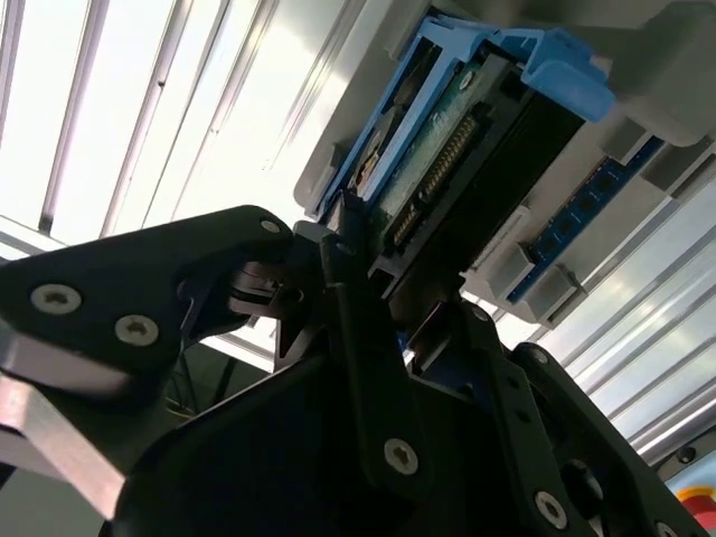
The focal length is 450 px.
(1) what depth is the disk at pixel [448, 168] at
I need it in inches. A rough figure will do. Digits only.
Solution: 4
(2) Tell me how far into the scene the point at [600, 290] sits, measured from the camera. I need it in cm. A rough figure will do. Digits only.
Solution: 33
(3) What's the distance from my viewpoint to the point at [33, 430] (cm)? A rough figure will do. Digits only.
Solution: 6
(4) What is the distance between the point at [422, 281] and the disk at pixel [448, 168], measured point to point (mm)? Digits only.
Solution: 31
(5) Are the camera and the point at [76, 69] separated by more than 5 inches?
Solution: yep
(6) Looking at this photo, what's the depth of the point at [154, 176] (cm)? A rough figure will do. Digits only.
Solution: 29
